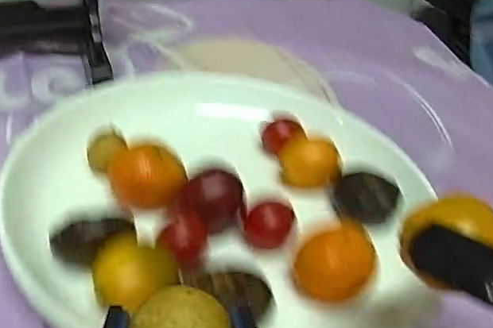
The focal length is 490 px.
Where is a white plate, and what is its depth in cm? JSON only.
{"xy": [210, 118], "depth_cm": 34.9}
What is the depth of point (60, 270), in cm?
22.9
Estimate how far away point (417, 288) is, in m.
0.231
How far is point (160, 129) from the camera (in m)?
0.337
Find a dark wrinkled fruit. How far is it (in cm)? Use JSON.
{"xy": [73, 244], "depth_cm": 21.9}
